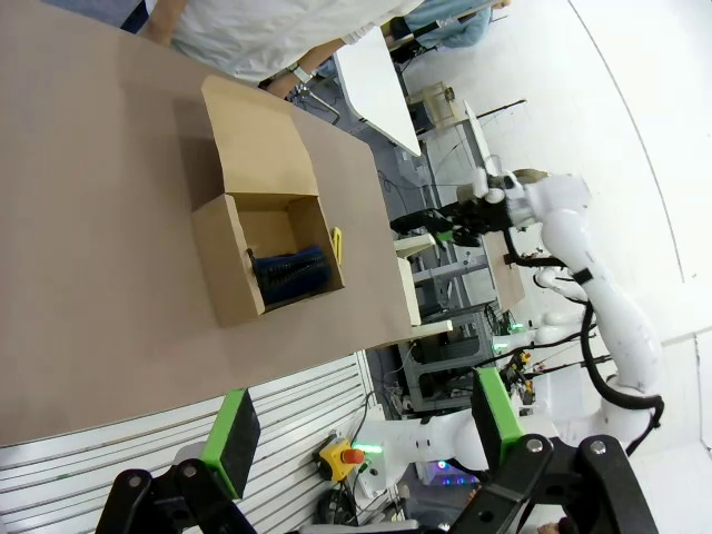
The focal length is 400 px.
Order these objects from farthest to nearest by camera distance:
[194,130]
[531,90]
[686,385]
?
[531,90] → [686,385] → [194,130]

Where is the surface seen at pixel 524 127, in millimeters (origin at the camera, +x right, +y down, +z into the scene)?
(1844, -1599, 3979)

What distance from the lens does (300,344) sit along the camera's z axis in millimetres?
732

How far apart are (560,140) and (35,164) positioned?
14.609ft

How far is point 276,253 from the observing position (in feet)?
2.417

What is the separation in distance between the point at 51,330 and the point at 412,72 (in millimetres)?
5134

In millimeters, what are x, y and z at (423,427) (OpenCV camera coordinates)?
(161, 372, 915)

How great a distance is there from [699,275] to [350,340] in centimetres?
407.9

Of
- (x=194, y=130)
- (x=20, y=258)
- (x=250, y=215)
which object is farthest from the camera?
(x=250, y=215)

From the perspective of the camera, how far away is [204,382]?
20.88 inches

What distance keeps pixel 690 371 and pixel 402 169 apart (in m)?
3.690

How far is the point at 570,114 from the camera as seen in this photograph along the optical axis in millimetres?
3696

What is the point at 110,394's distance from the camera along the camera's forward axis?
40.3 centimetres

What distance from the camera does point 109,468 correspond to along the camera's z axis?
0.476 meters

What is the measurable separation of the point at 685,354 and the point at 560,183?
3.848 m

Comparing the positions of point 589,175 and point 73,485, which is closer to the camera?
point 73,485

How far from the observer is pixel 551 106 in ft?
12.465

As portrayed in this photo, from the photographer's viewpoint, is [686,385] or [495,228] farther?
[686,385]

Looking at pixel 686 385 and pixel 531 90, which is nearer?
pixel 686 385

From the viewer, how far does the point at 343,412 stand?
3.278 feet

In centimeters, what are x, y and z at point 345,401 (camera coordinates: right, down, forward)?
(-2.9, 33.5, 102.2)

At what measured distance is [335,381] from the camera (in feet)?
3.310

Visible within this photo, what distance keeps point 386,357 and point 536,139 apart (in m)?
2.934
